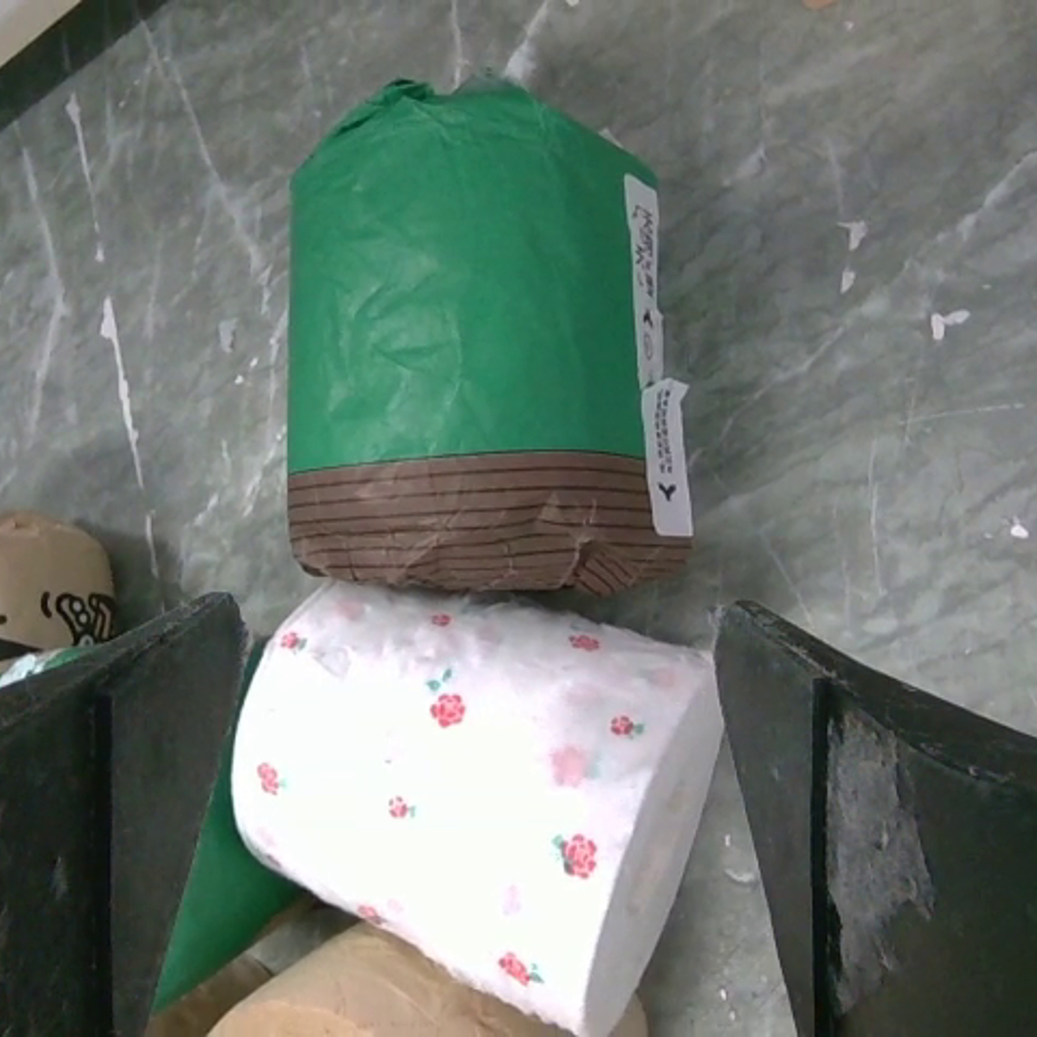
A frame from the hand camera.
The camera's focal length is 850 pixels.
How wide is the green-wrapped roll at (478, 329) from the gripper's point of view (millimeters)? 109
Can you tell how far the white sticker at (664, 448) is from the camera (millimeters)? 244
